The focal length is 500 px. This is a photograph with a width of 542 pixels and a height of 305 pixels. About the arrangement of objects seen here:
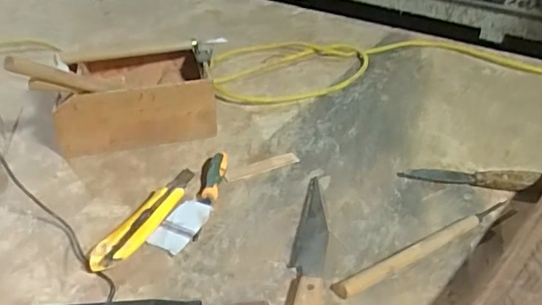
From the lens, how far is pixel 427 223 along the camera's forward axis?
1.840ft

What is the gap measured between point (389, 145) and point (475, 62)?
1.058ft

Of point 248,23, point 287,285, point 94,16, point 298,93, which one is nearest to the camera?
point 287,285

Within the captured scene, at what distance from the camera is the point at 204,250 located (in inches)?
20.69

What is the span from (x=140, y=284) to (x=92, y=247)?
71mm

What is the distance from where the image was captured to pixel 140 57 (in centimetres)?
74.8

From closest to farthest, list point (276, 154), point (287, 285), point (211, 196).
point (287, 285), point (211, 196), point (276, 154)

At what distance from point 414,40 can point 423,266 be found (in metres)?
0.597

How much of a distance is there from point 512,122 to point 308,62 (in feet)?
1.157

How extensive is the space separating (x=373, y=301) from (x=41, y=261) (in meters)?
0.331

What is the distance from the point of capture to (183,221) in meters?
0.546

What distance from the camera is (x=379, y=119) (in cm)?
75.0

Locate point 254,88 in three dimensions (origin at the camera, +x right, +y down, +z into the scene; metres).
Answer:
(-0.027, -0.106, 0.831)

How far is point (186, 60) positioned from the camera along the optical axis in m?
0.785

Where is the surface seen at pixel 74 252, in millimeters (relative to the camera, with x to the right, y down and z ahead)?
(-204, 104, 525)

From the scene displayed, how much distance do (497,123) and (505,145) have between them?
2.31 inches

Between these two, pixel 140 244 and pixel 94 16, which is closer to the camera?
pixel 140 244

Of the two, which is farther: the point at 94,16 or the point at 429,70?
the point at 94,16

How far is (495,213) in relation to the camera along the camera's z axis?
572 millimetres

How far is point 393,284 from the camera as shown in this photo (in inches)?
19.10

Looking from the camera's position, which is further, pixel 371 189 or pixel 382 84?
pixel 382 84

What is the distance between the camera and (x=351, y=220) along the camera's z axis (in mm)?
559

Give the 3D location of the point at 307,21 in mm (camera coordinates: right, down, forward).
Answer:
(75, -273, 1047)
